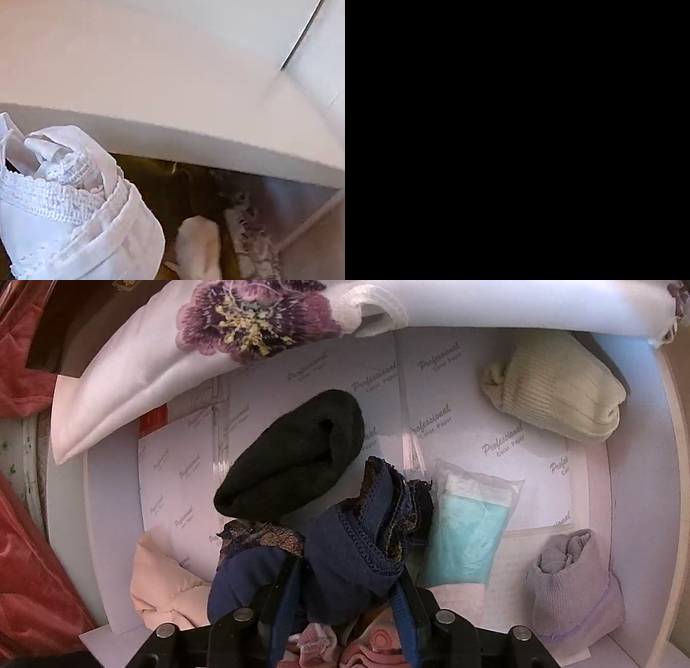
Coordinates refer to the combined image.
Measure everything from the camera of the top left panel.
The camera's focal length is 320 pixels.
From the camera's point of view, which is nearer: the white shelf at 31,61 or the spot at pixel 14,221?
the spot at pixel 14,221
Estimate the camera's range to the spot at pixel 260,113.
29.3 centimetres
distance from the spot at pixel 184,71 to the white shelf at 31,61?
13.5 centimetres
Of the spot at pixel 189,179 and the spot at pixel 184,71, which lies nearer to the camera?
the spot at pixel 184,71
